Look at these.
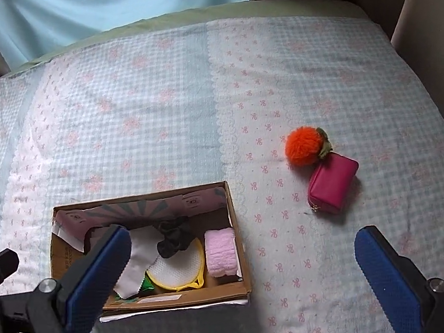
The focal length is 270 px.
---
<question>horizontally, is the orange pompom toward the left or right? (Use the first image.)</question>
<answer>right</answer>
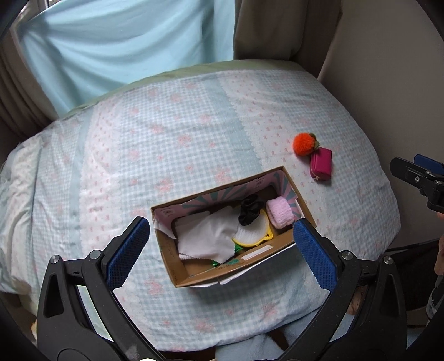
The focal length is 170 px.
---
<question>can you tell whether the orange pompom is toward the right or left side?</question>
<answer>right</answer>
